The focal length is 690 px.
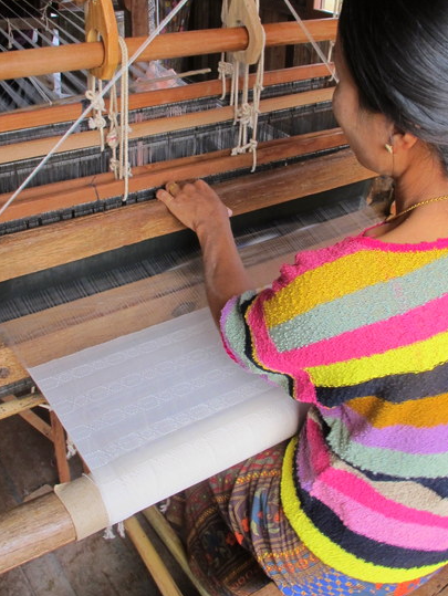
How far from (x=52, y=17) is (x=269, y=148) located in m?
2.32

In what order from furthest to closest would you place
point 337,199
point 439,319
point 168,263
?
point 337,199, point 168,263, point 439,319

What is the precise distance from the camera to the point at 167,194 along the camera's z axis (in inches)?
60.2

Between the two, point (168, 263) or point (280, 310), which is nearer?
point (280, 310)

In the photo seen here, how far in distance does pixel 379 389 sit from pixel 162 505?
1025mm

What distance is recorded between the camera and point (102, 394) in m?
1.33

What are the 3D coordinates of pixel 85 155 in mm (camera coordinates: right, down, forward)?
(-313, -323, 1526)

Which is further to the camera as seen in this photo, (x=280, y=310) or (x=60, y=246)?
(x=60, y=246)

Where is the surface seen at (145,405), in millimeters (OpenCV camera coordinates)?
(-150, 204, 1319)

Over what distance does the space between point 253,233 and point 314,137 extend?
0.30 m

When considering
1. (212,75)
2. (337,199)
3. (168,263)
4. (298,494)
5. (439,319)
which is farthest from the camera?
(212,75)

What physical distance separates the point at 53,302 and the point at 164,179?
37cm

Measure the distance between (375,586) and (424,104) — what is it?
2.79ft

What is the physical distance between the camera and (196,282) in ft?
5.39

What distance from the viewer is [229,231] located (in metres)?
1.52

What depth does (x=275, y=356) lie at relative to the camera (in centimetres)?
107

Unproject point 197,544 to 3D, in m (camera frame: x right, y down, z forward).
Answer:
(-0.06, 0.56, 1.61)

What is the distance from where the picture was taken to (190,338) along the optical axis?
58.5 inches

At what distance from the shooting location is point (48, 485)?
2581 millimetres

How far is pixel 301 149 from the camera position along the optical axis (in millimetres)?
1781

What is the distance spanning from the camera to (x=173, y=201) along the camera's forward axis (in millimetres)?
1516

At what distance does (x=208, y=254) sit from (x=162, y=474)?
489 mm

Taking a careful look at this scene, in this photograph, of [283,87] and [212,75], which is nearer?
[283,87]
